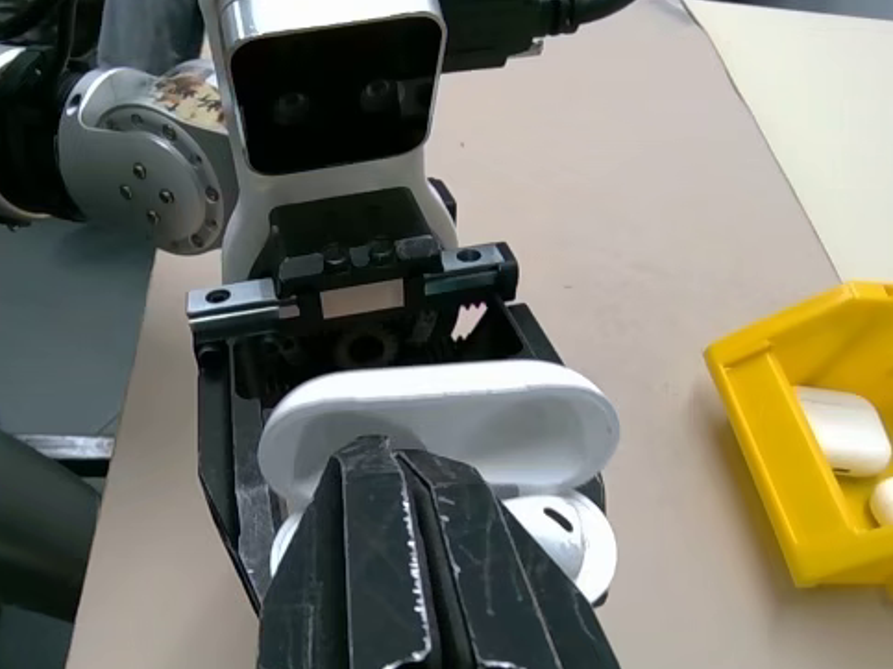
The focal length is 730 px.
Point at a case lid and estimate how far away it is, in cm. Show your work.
Position in the image: (446, 416)
Edge pixels: (260, 442), (618, 422)
Apparent size = √((618 − 260)² + (442 − 422)²) = 359 px
True size ≈ 5.5 cm
Distance = focal length × true size / apparent size = 730 × 5.5 / 359 = 11.2 cm
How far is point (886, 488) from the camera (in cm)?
30.5
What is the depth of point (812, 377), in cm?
33.0
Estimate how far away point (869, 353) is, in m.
0.318
